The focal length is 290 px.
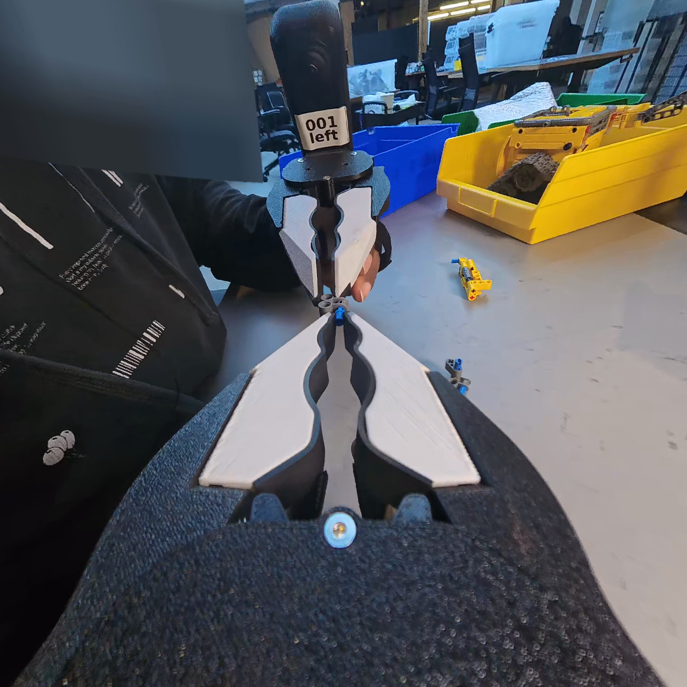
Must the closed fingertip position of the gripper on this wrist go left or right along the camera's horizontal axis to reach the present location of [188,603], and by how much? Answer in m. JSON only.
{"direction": "left", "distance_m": 0.023}

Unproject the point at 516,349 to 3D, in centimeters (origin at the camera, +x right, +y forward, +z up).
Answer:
(15.1, 25.1, -0.5)

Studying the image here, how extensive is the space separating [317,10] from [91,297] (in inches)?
8.67

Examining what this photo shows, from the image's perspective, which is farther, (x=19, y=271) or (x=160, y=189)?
(x=160, y=189)

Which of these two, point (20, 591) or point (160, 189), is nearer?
point (20, 591)

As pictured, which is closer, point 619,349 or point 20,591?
point 20,591

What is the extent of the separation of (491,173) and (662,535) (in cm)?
54.2

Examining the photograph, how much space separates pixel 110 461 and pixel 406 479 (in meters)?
0.203

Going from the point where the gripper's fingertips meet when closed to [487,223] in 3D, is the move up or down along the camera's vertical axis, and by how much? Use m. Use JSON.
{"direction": "up", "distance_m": 0.165}

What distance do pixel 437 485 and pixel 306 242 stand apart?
0.512 ft

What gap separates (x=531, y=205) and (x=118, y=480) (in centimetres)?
47.5

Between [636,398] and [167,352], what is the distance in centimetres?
34.5

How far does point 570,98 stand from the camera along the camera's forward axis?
63.2 centimetres

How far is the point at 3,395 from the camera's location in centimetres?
13.7

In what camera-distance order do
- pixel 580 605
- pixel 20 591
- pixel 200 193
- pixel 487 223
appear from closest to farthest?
pixel 580 605
pixel 20 591
pixel 200 193
pixel 487 223

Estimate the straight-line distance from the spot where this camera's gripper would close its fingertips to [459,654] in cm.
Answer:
12.8

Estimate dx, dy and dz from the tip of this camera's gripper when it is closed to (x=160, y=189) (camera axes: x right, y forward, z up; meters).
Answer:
(-0.194, 0.152, 0.149)

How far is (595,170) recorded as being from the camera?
32.5cm

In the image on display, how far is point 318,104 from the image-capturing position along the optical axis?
0.684ft

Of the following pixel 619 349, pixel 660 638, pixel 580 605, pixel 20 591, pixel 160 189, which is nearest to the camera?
pixel 580 605

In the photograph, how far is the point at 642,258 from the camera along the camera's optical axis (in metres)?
0.322

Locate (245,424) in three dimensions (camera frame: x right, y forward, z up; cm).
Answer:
(-2.6, 7.6, -2.1)

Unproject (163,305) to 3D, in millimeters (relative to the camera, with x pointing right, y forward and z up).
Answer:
(-148, 237, 31)

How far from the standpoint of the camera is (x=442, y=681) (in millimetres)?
37

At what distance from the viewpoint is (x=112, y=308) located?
197 mm

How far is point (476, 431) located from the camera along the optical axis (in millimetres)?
75

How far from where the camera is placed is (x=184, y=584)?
0.147 feet
